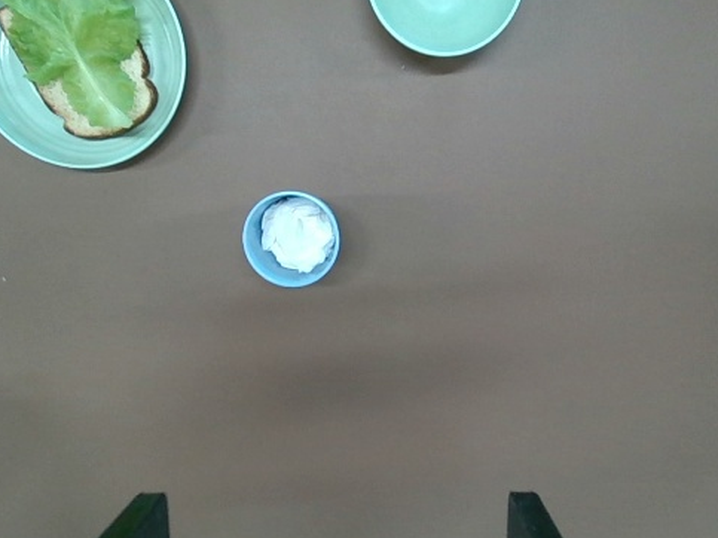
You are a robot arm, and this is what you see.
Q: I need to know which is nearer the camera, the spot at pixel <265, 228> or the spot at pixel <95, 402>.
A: The spot at pixel <265, 228>
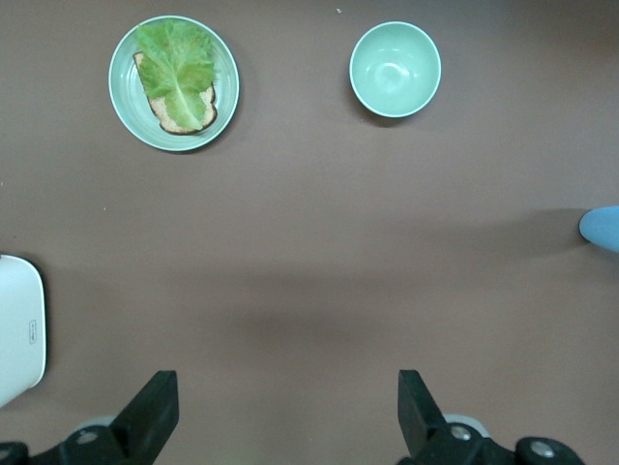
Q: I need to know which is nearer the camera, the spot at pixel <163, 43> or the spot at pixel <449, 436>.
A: The spot at pixel <449, 436>
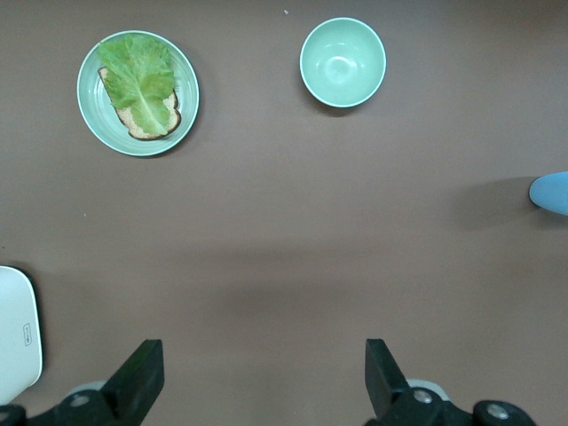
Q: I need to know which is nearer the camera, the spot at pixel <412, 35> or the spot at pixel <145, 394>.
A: The spot at pixel <145, 394>
